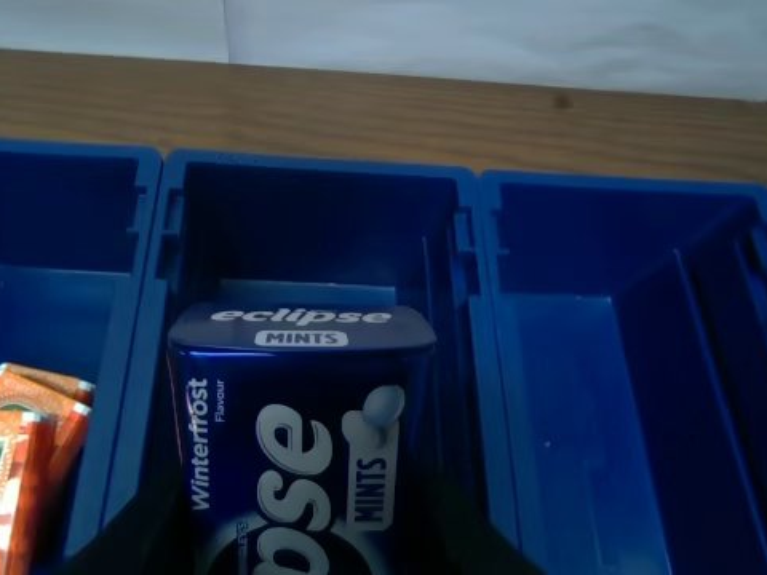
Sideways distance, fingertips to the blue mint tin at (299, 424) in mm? Left 2 millimeters
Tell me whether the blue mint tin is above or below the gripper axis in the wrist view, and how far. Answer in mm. Up 25 millimeters
